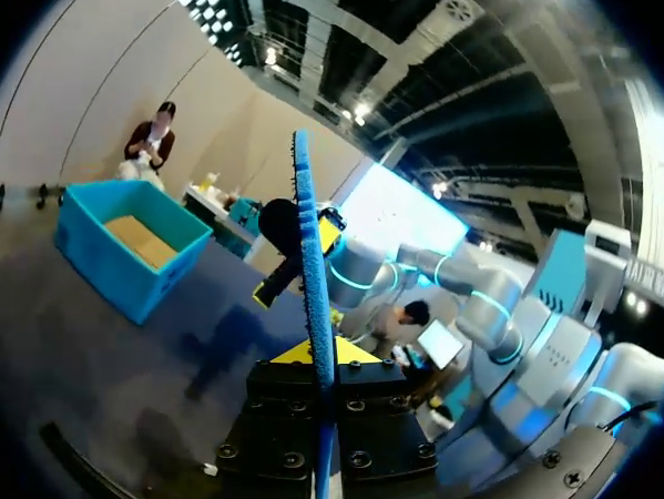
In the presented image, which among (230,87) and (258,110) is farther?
(258,110)

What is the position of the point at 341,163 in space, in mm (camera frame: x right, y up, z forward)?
(105, 879, 2288)

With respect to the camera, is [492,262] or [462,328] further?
[492,262]

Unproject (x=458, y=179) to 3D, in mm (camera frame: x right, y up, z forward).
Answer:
(3168, 1752, 5071)

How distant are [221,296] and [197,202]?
1.344 metres

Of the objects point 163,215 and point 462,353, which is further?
point 462,353

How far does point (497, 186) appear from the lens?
4196 mm

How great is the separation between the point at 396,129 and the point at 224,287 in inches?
223.81

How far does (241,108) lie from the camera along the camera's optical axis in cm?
218.5

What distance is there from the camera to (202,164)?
2284 millimetres

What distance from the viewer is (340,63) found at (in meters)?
4.047

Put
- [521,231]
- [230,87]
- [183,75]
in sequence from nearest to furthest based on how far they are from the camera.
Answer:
[183,75]
[230,87]
[521,231]

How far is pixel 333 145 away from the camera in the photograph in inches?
88.89

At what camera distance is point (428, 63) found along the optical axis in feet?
9.856

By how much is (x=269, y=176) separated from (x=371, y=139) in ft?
13.858

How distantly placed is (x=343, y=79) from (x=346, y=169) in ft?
12.649

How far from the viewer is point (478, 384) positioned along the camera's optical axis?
0.540 metres

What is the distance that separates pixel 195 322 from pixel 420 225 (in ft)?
5.983

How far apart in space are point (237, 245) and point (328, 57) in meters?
4.756

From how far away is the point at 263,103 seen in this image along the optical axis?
7.162ft

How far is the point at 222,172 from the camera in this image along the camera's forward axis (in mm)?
2308

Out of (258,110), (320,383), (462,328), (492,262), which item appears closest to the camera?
(320,383)

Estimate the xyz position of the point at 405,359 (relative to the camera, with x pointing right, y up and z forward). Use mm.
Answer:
(750, -1124, 2124)
